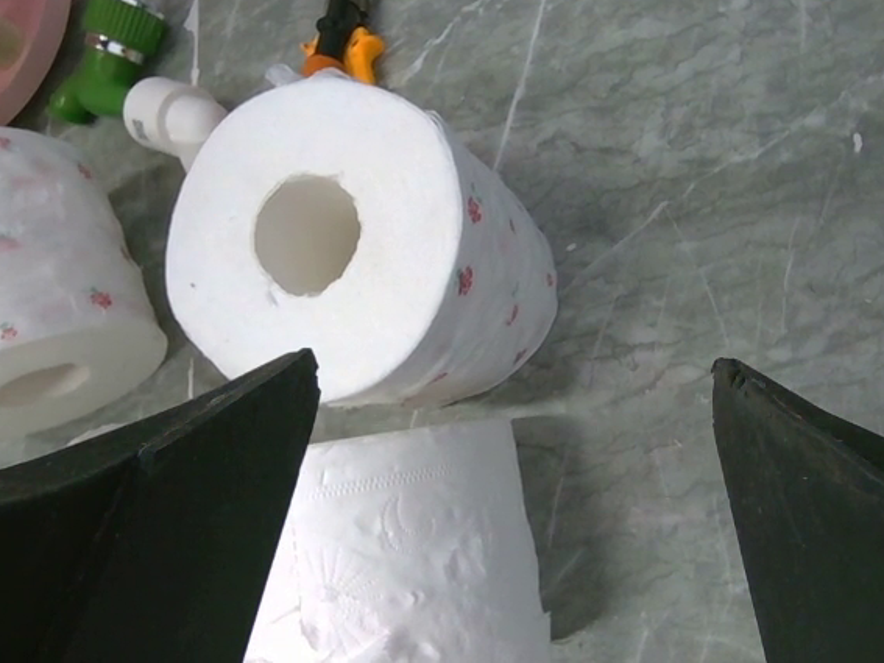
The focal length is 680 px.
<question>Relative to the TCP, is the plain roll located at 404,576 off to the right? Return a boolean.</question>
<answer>False</answer>
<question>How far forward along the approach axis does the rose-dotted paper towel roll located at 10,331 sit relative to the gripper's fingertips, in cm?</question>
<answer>Roughly 8.0cm.</answer>
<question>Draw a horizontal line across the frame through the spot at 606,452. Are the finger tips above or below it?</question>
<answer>Above.</answer>
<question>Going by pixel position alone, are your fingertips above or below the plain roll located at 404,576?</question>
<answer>Above.</answer>
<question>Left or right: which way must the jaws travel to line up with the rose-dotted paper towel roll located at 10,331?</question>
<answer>Left.</answer>
